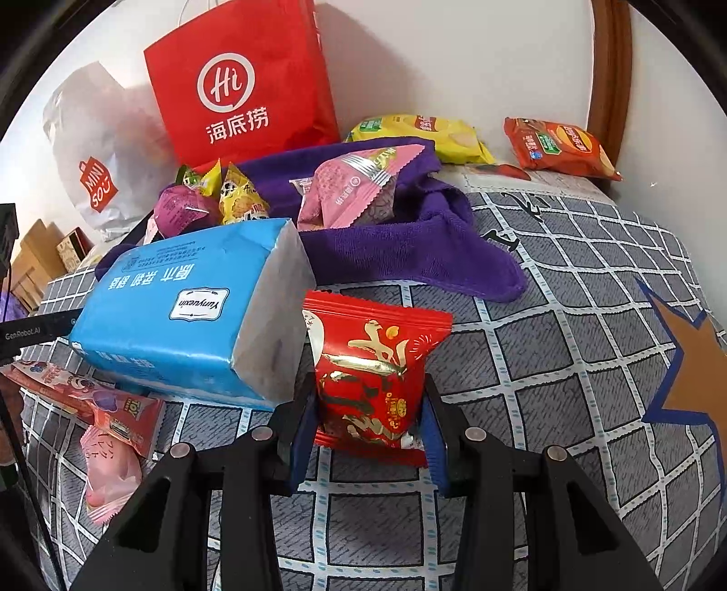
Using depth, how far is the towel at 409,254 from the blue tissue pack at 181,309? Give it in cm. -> 11.8 centimetres
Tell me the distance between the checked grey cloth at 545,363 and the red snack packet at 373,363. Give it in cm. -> 9.1 centimetres
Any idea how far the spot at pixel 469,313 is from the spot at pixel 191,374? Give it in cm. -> 14.0 centimetres
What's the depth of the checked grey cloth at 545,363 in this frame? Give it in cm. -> 11.8 centimetres
